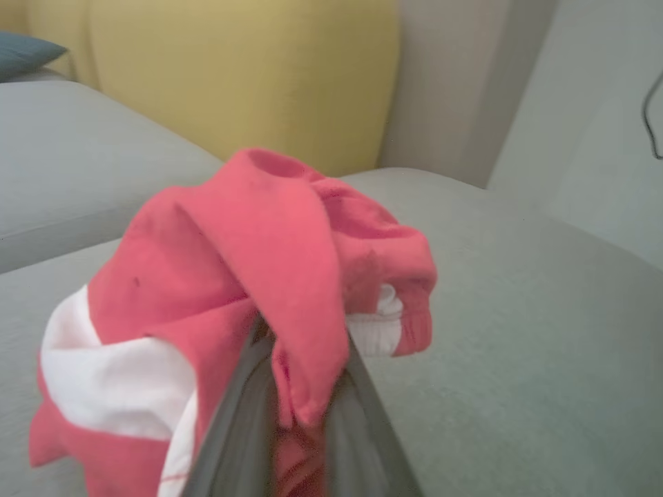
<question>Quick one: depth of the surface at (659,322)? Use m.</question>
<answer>0.375 m</answer>
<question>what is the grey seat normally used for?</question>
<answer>sitting on</answer>
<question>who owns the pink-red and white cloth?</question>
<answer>can't tell from the photo</answer>
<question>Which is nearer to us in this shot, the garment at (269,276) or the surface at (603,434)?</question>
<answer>the garment at (269,276)</answer>
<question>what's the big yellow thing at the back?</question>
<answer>a sofa back cushion</answer>
